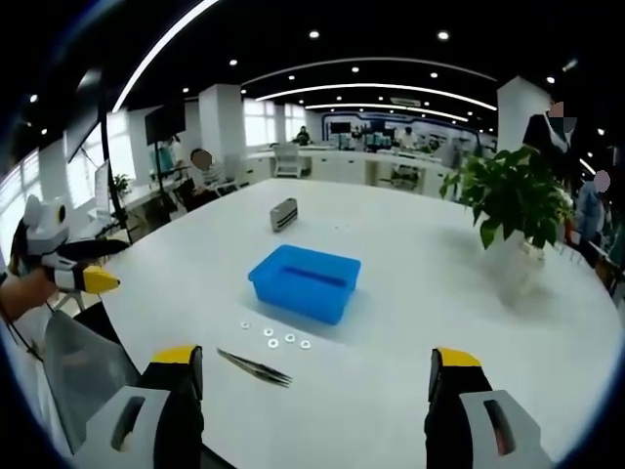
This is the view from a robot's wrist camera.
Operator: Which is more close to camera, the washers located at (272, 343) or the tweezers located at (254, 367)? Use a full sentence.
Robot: Between the washers located at (272, 343) and the tweezers located at (254, 367), the one more in the foreground is the tweezers.
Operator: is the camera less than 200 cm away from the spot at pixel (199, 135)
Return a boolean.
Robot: false
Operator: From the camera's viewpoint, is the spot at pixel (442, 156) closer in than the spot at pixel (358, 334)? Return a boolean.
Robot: false
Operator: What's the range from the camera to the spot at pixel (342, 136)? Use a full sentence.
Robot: The spot at pixel (342, 136) appears at a camera distance of 492.7 cm.
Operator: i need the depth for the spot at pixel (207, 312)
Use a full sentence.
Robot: The distance from the camera to the spot at pixel (207, 312) comes out to 32.6 cm.
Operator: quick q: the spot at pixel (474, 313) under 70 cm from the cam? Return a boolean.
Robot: true
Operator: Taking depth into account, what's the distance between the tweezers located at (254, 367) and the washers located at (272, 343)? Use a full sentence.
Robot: The vector from the tweezers located at (254, 367) to the washers located at (272, 343) has a length of 4.9 cm.
